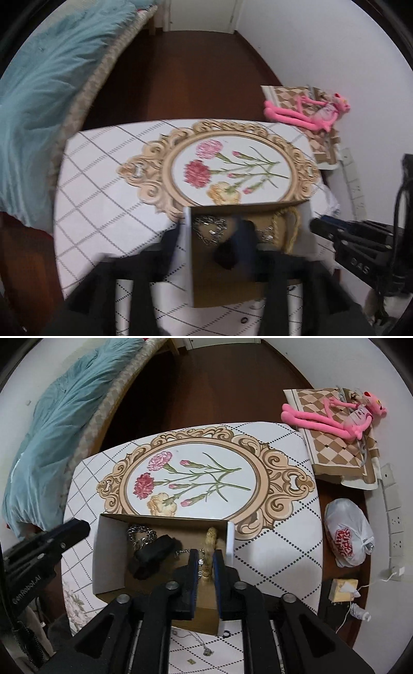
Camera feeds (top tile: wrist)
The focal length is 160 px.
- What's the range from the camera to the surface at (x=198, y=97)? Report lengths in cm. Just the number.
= 92.3
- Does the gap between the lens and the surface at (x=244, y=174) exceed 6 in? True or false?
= true
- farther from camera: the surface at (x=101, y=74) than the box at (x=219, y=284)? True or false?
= true
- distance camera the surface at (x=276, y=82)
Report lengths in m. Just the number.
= 1.065
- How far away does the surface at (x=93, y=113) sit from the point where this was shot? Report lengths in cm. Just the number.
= 77.6
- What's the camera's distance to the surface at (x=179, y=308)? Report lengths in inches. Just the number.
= 7.0
